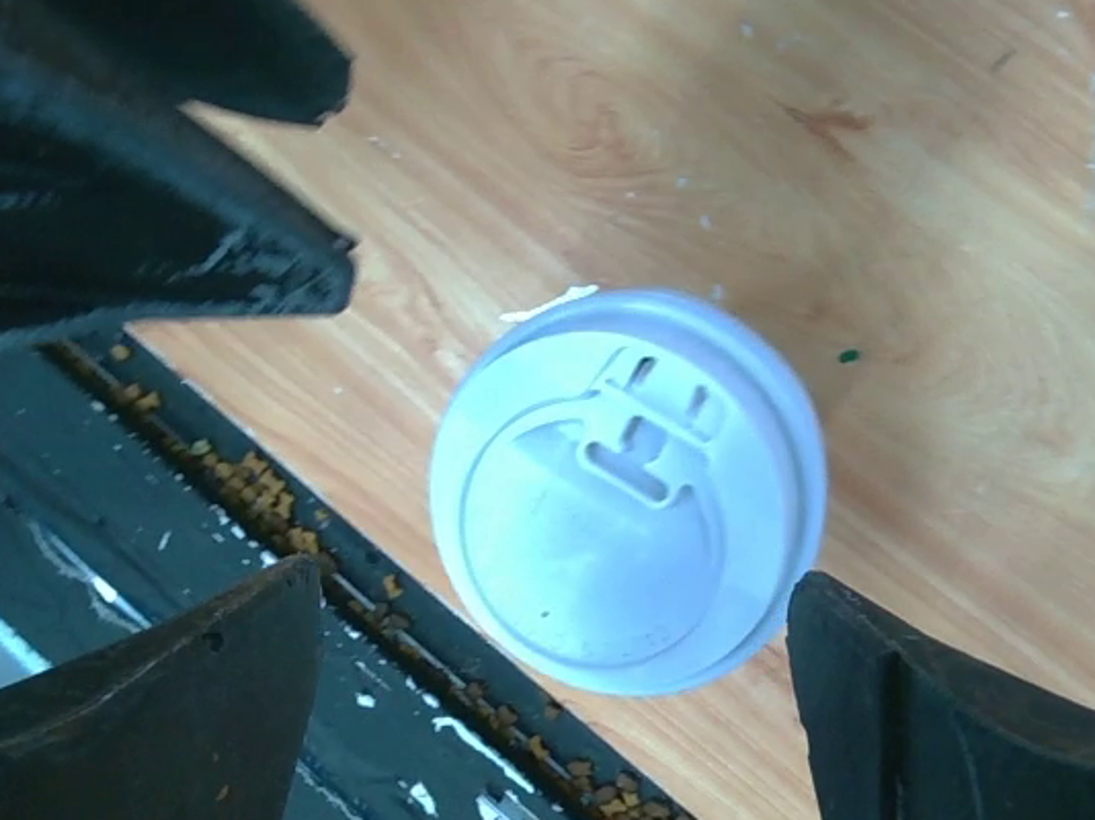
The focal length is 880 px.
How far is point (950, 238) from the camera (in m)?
0.248
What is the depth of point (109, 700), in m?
0.086
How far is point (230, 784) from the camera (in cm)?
11.2
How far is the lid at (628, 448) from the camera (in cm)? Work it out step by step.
Physical size ≈ 8.6 cm
Edges: (628, 290), (628, 693)
Apparent size = 693 - 290 = 403 px
Depth = focal length · physical size / apparent size = 880 · 8.6 / 403 = 18.8 cm
